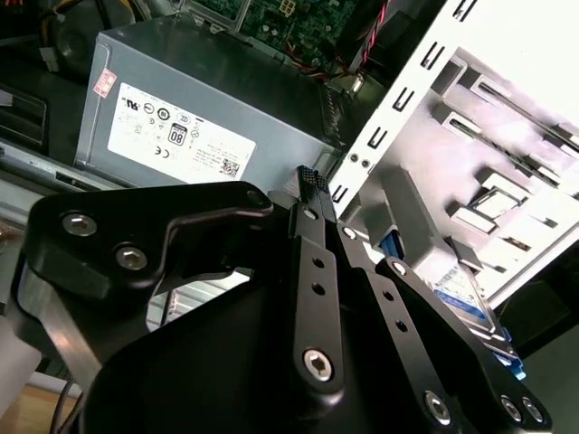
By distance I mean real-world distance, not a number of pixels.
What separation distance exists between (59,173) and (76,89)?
6.04 inches

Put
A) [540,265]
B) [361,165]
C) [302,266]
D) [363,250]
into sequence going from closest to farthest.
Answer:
[302,266] < [363,250] < [361,165] < [540,265]

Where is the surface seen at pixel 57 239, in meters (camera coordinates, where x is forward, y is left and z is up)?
(0.067, 0.044, -0.005)

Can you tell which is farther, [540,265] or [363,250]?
[540,265]

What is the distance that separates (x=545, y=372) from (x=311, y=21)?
80.75 inches

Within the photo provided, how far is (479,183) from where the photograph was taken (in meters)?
0.371

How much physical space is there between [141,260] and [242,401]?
0.033 m

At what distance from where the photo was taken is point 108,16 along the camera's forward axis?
0.303m

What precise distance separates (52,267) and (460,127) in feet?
1.122

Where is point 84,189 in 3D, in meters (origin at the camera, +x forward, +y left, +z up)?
(0.214, 0.123, 0.016)

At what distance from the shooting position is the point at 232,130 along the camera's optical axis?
0.654ft

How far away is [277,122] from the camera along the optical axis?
0.643ft

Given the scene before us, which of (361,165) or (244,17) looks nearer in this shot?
(361,165)

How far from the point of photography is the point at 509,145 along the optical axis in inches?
14.01

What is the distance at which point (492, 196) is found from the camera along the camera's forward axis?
37.5cm

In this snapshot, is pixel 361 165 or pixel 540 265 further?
pixel 540 265

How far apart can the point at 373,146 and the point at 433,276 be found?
0.440ft

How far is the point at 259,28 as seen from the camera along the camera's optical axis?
0.293 m

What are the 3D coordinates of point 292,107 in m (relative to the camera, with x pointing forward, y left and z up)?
(0.225, -0.003, 0.068)

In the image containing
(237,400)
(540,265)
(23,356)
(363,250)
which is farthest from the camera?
(540,265)

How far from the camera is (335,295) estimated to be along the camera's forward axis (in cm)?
8.5

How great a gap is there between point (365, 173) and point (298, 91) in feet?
0.336

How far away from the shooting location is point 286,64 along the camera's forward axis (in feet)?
1.015
